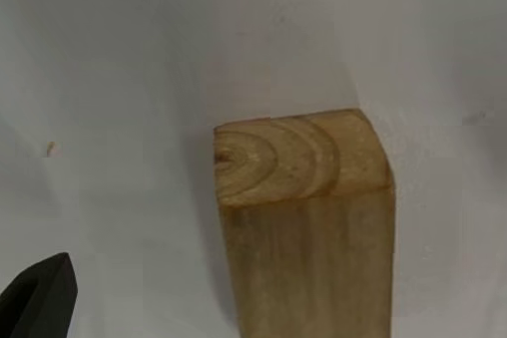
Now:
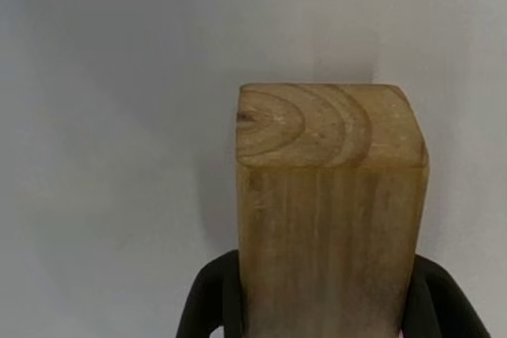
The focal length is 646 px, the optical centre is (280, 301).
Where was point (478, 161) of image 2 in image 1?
out of view
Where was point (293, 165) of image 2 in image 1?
moved
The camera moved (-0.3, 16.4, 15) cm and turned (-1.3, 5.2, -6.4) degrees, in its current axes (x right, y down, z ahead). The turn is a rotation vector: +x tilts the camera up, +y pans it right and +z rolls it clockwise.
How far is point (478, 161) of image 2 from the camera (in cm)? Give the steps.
Match in image 1: out of view, so can't triangulate
Depth by eye ≈ 14.1 cm
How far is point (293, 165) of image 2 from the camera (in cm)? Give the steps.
Match in image 1: it moved, so can't triangulate
Depth by eye ≈ 9.3 cm
